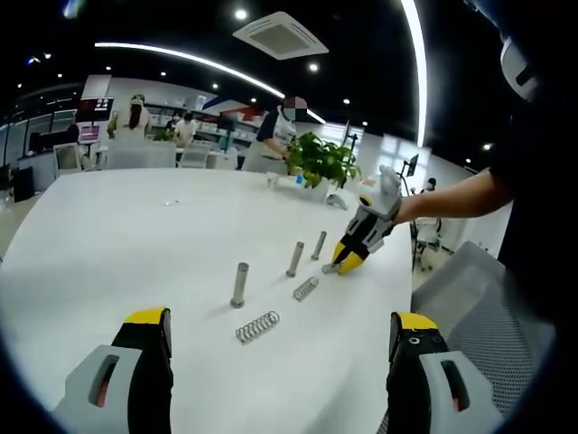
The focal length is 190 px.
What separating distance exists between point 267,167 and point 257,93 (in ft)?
15.124

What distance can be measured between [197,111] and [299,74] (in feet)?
9.043

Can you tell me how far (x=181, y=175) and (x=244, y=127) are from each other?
4.965 metres

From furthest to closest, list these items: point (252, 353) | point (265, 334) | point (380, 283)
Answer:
point (380, 283) > point (265, 334) > point (252, 353)

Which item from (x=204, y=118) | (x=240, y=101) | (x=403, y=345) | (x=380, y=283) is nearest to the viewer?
(x=403, y=345)

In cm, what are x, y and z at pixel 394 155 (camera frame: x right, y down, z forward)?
(288.7, -180.2, 425.0)

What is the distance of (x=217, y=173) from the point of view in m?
1.065

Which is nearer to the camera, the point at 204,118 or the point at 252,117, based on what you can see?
the point at 204,118

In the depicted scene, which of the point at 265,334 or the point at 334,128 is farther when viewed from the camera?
the point at 334,128

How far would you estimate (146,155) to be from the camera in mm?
881

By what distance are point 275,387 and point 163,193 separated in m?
0.592

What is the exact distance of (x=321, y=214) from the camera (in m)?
0.716

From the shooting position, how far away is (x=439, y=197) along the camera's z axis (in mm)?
279

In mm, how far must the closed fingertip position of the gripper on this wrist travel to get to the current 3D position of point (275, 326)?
99

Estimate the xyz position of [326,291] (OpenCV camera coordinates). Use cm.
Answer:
(6.4, 10.4, 27.9)

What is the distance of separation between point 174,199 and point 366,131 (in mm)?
5447

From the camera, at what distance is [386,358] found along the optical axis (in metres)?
0.164

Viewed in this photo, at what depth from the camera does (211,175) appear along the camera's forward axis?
0.949 meters

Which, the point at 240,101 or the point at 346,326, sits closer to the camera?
the point at 346,326

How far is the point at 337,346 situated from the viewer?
18.0 cm

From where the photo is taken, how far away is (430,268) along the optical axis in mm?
2580

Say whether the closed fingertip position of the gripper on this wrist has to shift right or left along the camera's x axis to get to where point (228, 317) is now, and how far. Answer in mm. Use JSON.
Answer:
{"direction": "left", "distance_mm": 66}

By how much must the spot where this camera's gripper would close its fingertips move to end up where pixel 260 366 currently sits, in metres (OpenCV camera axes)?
(-0.026, 0.074, 0.025)

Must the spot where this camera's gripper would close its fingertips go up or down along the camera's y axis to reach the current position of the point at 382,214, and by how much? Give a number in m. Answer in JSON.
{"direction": "up", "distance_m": 0.074}

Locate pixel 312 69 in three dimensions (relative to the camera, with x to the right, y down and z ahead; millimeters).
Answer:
(527, -3045, 2829)

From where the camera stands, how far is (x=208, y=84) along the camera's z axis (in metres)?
3.845

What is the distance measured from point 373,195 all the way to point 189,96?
548.4 cm
